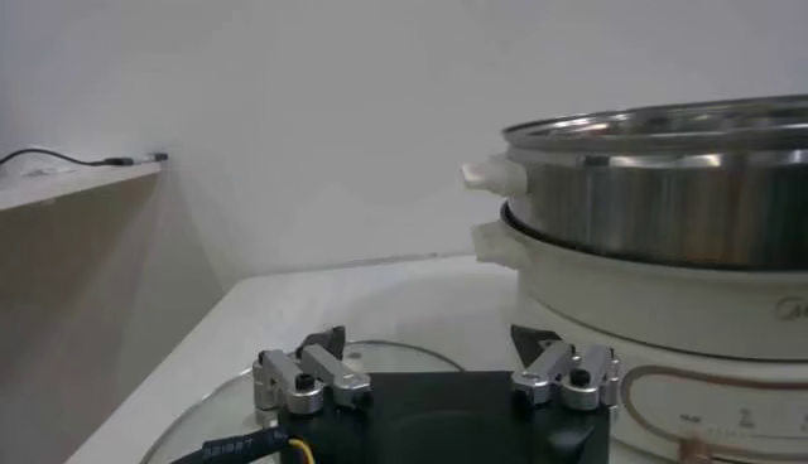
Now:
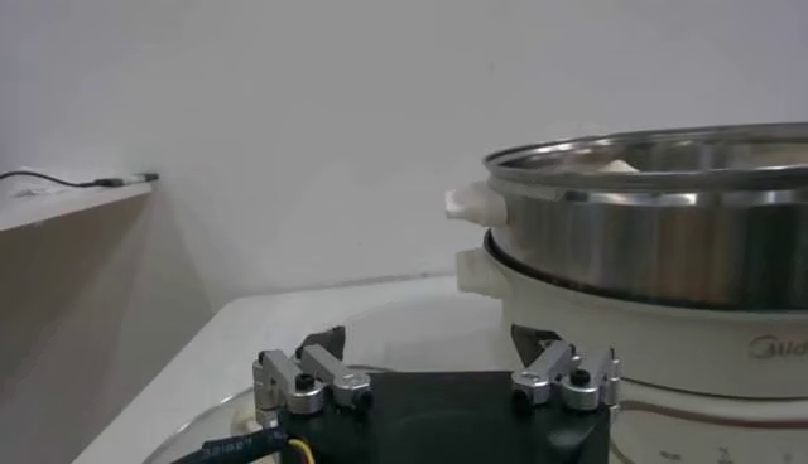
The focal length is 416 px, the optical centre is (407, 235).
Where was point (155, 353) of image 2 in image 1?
[167, 333]
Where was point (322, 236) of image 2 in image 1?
[332, 216]
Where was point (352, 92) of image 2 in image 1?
[362, 70]
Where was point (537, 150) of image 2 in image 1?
[554, 125]
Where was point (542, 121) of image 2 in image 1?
[553, 99]
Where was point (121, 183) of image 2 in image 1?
[131, 162]
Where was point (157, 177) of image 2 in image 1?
[166, 156]
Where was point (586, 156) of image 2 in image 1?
[603, 131]
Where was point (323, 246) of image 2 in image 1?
[333, 226]
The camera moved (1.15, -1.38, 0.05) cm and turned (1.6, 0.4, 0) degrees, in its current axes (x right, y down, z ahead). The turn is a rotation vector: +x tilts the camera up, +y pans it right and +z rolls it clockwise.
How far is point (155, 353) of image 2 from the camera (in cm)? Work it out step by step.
Same point in image 1: (167, 333)
Lens distortion: small
With the camera's turn undone = (167, 333) rotated by (-1.6, -0.4, 0) degrees = (161, 346)
Disparity in y = 346 - 353 = -7 px, too small to triangulate
Depth by eye ≈ 74.1 cm
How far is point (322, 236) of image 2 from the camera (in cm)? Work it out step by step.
Same point in image 1: (332, 216)
Lens distortion: small
With the camera's turn undone = (332, 216) rotated by (-1.6, -0.4, 0) degrees = (329, 228)
Disparity in y = 228 - 236 = -8 px, too small to triangulate
Depth by eye ≈ 67.9 cm
